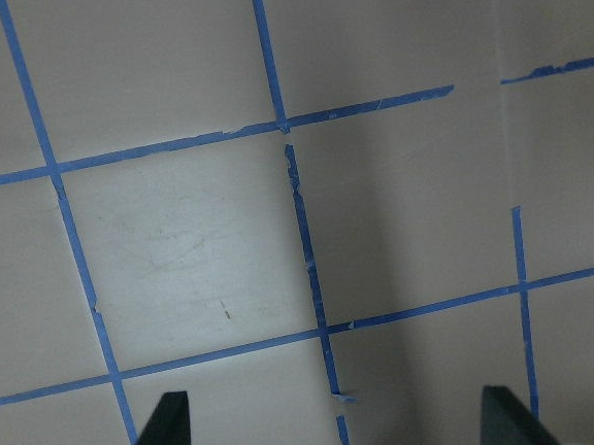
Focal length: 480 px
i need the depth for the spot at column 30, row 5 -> ~457 millimeters.
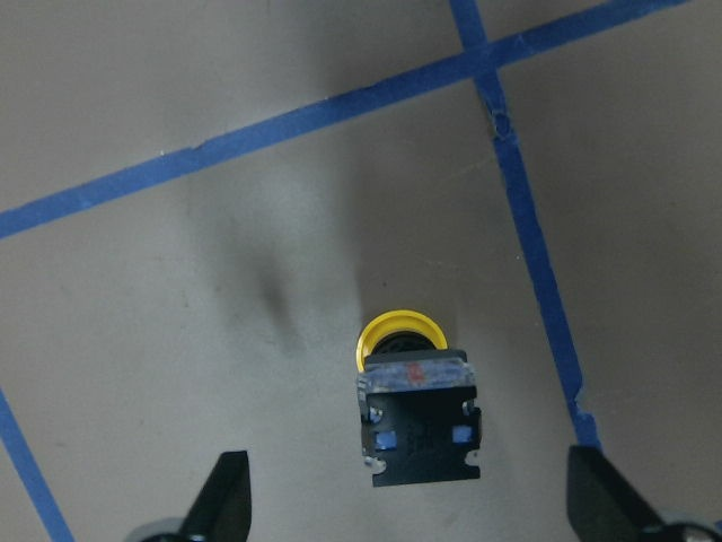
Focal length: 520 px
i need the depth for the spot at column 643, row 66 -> ~209 millimeters.
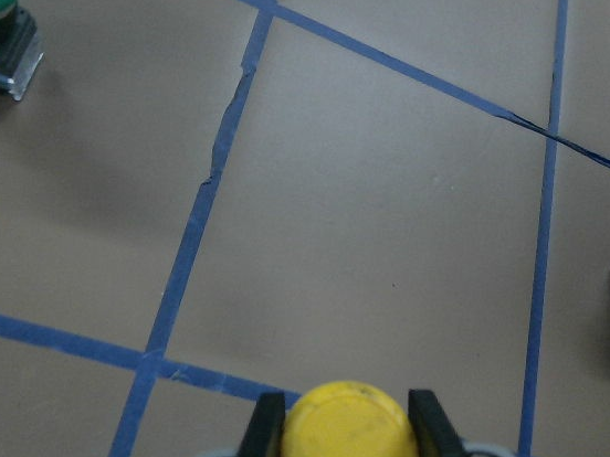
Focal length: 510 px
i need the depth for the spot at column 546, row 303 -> ~359 millimeters.
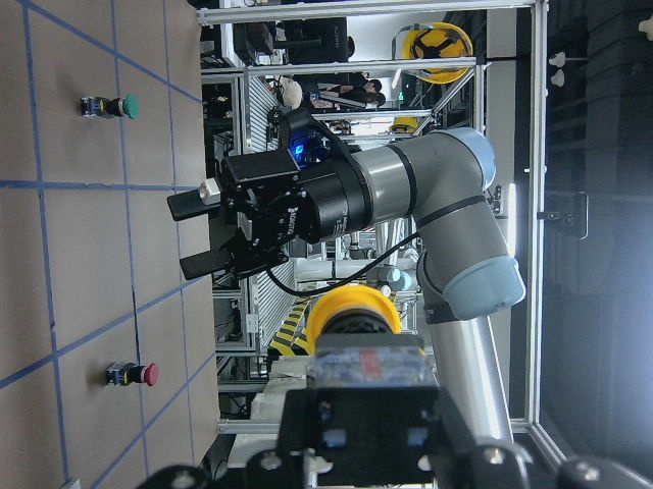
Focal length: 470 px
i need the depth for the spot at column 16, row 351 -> ~591 millimeters.
